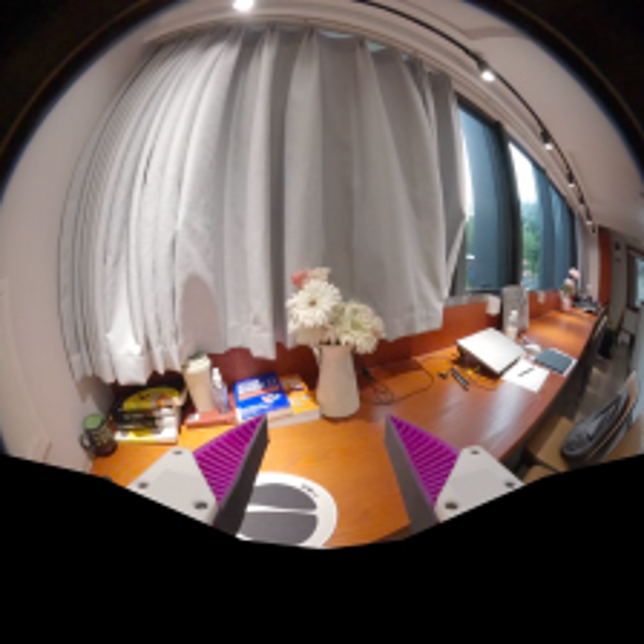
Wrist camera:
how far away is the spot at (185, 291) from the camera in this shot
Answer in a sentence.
The depth of the spot at (185, 291) is 0.53 metres.
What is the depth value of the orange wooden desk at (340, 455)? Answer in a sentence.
From the look of it, the orange wooden desk at (340, 455) is 0.52 metres from the camera.
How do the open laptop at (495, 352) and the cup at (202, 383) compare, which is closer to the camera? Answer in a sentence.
Of the open laptop at (495, 352) and the cup at (202, 383), the one in front from the camera's view is the cup.
